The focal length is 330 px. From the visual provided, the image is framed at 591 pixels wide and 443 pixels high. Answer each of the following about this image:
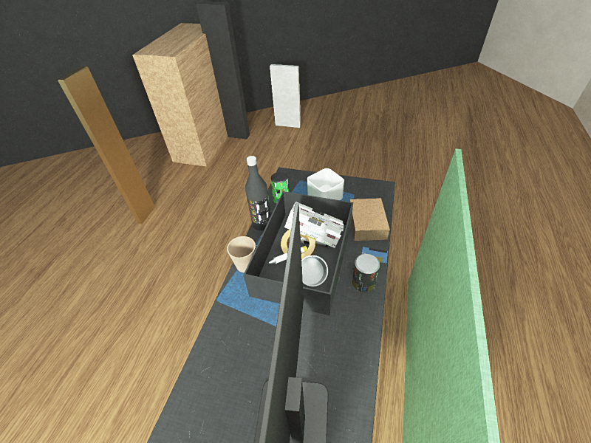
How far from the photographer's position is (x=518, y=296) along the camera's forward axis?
179.1 centimetres

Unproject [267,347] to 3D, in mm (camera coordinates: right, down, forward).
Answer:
(-78, 357, 946)

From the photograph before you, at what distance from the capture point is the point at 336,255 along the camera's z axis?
1.16 m

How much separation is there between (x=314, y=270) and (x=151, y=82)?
76.16 inches

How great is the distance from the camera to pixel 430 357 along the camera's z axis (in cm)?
113.4

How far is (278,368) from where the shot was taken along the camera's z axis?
0.48 m

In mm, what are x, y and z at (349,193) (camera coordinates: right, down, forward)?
(221, -118, 1381)

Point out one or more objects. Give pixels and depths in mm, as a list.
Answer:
- can [278, 184]: 1267 mm
- box [318, 225]: 1050 mm
- mug [314, 270]: 1074 mm
- cup [241, 250]: 1143 mm

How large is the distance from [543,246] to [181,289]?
216.4 centimetres

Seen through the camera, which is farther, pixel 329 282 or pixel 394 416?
pixel 394 416

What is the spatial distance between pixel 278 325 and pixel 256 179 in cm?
68.0

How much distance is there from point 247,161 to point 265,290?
407 mm

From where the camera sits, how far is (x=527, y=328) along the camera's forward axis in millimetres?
1668

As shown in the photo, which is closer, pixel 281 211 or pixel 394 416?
pixel 281 211

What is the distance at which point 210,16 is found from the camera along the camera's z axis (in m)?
2.30

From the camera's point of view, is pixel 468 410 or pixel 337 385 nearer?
pixel 468 410

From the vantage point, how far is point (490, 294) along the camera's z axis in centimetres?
180.7

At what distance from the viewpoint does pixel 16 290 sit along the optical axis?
195.5 centimetres
